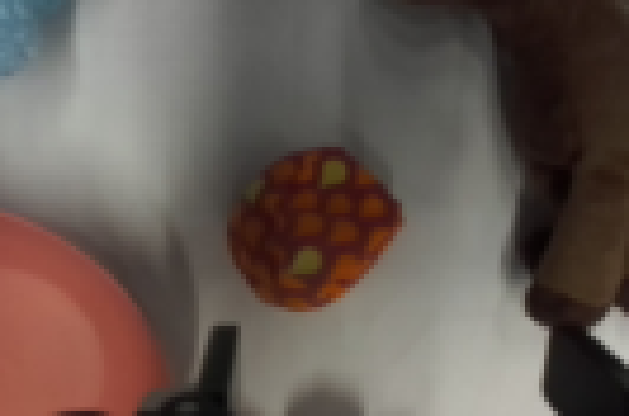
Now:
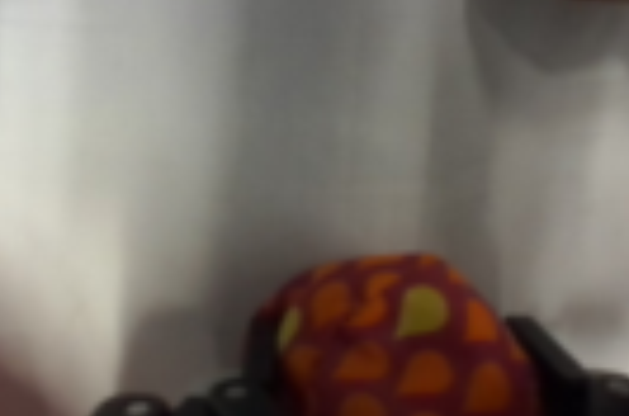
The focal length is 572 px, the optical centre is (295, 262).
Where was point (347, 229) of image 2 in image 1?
[296, 148]
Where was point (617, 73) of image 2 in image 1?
[458, 44]
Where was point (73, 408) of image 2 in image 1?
[137, 265]
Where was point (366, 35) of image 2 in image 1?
[301, 28]
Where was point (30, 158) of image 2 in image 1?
[104, 113]
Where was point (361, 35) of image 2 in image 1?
[298, 29]
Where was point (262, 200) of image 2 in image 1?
[243, 133]
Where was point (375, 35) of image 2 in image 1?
[306, 28]
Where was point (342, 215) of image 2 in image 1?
[293, 140]
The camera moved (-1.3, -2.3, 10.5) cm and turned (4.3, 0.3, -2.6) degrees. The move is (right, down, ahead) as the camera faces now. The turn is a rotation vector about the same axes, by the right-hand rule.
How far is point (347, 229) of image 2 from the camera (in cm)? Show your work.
Match in image 1: (296, 148)
Lens distortion: small
With the camera's turn undone = (296, 148) rotated by (-4.3, -0.3, 2.6) degrees = (297, 192)
Parallax in x = 297 − 347 = -50 px
Pixels from centre = 297 − 295 = 2 px
Depth = (focal length × move right − pixels from centre × move ahead) ÷ parallax = (572 × (-1.3) − 2 × 10.5) ÷ (-50) = (-743.6 − 21) ÷ (-50) = -764.6 ÷ (-50) = 15.3 cm
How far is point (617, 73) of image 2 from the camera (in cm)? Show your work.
Match in image 1: (458, 44)
Lens distortion: small
With the camera's turn undone = (458, 44) rotated by (-4.3, -0.3, 2.6) degrees = (459, 99)
Parallax in x = 459 − 617 = -158 px
Pixels from centre = 459 − 295 = 164 px
Depth = (focal length × move right − pixels from centre × move ahead) ÷ parallax = (572 × (-1.3) − 164 × 10.5) ÷ (-158) = (-743.6 − 1722) ÷ (-158) = -2465.6 ÷ (-158) = 15.6 cm
